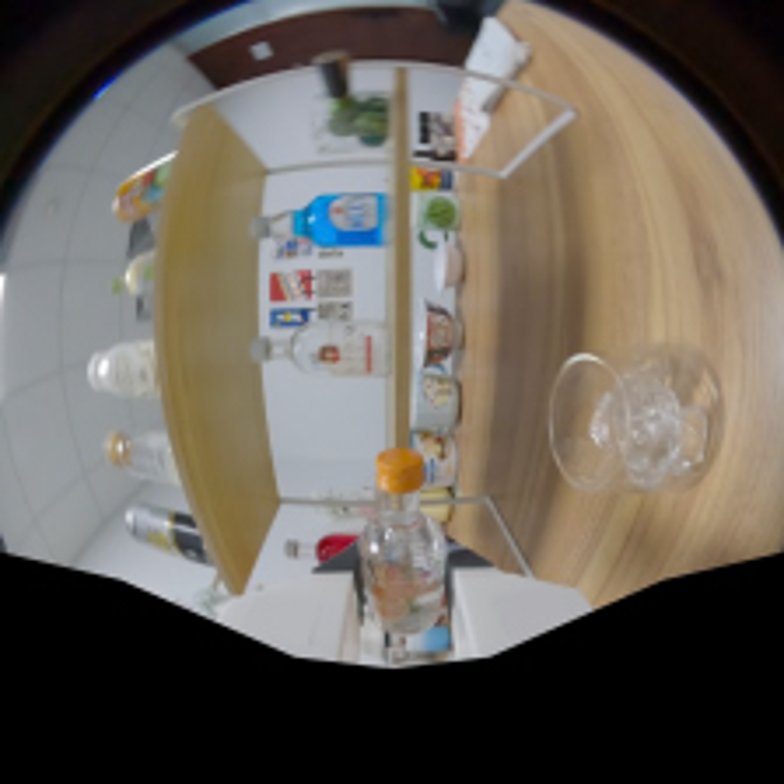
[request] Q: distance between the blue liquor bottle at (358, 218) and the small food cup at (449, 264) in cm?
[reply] 42.8 centimeters
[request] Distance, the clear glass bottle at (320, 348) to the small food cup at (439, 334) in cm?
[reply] 40.3 centimeters
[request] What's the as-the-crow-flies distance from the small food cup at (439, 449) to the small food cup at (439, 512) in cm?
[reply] 16.4 centimeters
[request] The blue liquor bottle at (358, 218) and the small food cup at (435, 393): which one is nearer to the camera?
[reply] the blue liquor bottle
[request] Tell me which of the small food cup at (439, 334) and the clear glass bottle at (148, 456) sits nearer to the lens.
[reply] the clear glass bottle
